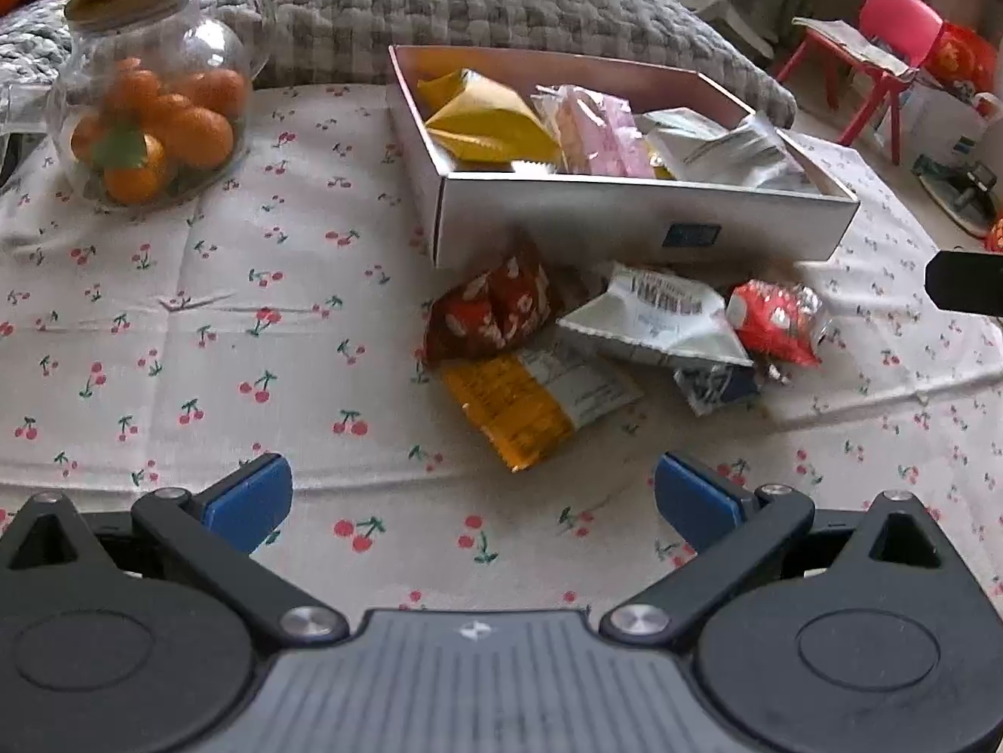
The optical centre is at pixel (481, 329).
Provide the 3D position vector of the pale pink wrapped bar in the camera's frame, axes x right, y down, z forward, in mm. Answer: (64, -92, 260)
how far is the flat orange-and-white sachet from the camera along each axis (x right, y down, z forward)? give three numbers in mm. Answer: (21, 29, 213)
